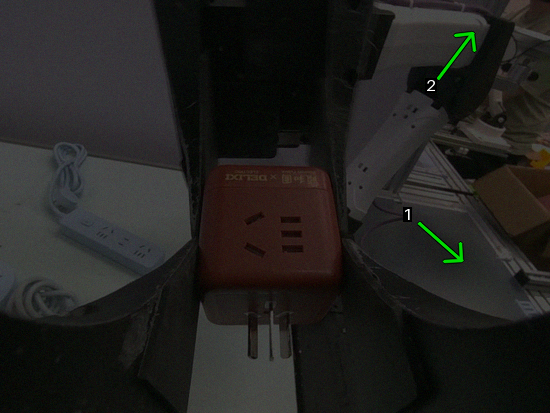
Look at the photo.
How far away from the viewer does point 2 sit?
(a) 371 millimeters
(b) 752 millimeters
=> a
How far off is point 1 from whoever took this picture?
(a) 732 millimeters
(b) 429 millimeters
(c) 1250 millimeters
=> a
